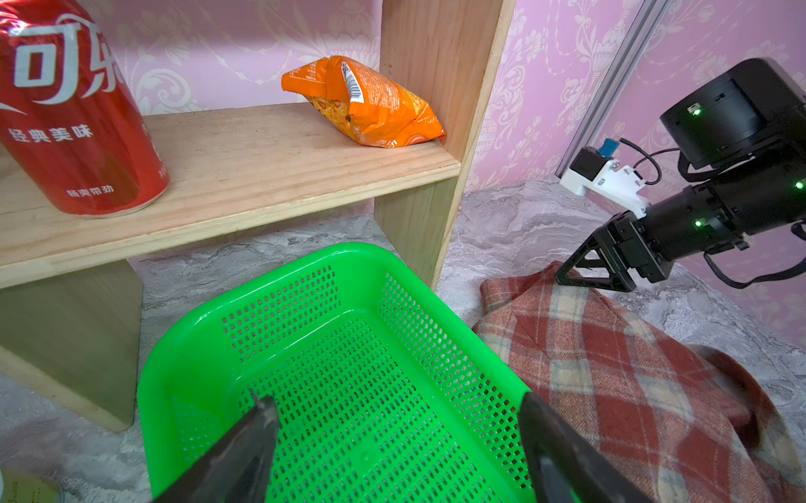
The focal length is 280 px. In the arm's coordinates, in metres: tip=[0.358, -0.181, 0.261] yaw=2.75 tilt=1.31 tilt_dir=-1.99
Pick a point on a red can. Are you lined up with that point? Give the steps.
Red can: at (73, 108)
Going straight down, the gripper lands: below the image
Gap right in the image ≈ -0.179 m
Gap up in the image ≈ 0.121 m
Image right, in the arm's axes = (cos(yaw), sin(yaw)) = (cos(2.75), sin(2.75)) = (-0.924, 0.382)
Image up, in the arm's axes = (-sin(yaw), cos(yaw)) = (-0.382, -0.924)
Move = gap right · image right + gap up · image up = -0.179 · (-0.924, 0.382) + 0.121 · (-0.382, -0.924) = (0.119, -0.180) m
Goal = tip + move = (0.358, -0.181) + (0.119, -0.180) = (0.477, -0.361) m
Distance to move = √(0.119² + (-0.180)²) = 0.216 m
Lined up (within 0.02 m)? 0.216 ≥ 0.02, so no
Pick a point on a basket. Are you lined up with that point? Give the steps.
Basket: at (349, 251)
Going straight down, the gripper lands: below the image
Gap right in the image ≈ -0.048 m
Gap up in the image ≈ 0.232 m
Image right, in the arm's axes = (cos(yaw), sin(yaw)) = (cos(2.75), sin(2.75)) = (-0.924, 0.382)
Image up, in the arm's axes = (-sin(yaw), cos(yaw)) = (-0.382, -0.924)
Move = gap right · image right + gap up · image up = -0.048 · (-0.924, 0.382) + 0.232 · (-0.382, -0.924) = (-0.044, -0.233) m
Goal = tip + move = (0.358, -0.181) + (-0.044, -0.233) = (0.314, -0.414) m
Distance to move = √((-0.044)² + (-0.233)²) = 0.237 m
Lined up (within 0.02 m)? 0.237 ≥ 0.02, so no
